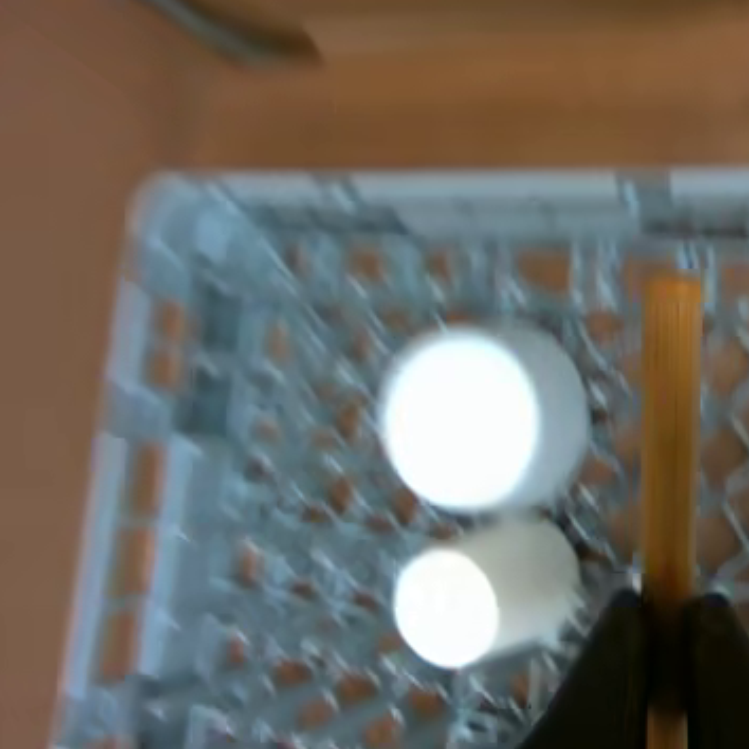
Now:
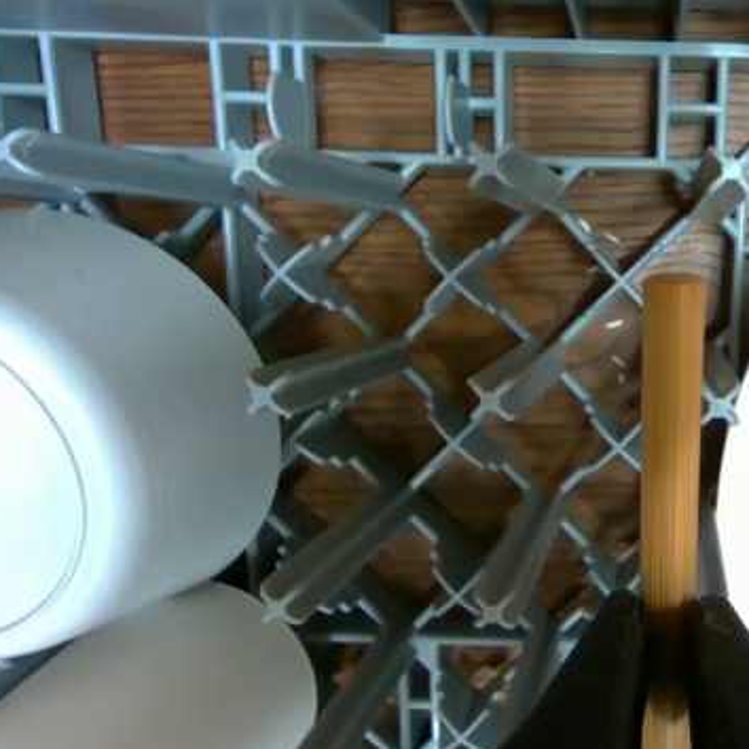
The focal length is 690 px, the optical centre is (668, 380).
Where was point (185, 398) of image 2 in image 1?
[556, 400]
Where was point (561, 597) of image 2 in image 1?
[718, 560]
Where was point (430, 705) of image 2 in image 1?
hidden
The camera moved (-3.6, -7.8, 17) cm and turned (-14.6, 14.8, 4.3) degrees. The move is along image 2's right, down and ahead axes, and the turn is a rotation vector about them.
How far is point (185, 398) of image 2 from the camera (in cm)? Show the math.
Same point in image 1: (556, 400)
Lens distortion: small
Corrected for the turn = (556, 400) rotated by (14.6, -14.8, -4.3) degrees = (349, 232)
Disparity in y = 232 − 398 = -166 px
Pixels from centre = 232 − 380 = -148 px
Depth = (focal length × move down − pixels from centre × move ahead) / disparity = (690 × (-7.8) − (-148) × 17) / (-166) = (-5382 − (-2516)) / (-166) = -2866 / (-166) = 17.3 cm
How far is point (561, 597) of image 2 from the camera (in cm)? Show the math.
Same point in image 1: (718, 560)
Lens distortion: small
Corrected for the turn = (718, 560) rotated by (14.6, -14.8, -4.3) degrees = (545, 383)
Disparity in y = 383 − 597 = -214 px
Pixels from centre = 383 − 380 = 3 px
Depth = (focal length × move down − pixels from centre × move ahead) / disparity = (690 × (-7.8) − 3 × 17) / (-214) = (-5382 − 51) / (-214) = -5433 / (-214) = 25.4 cm
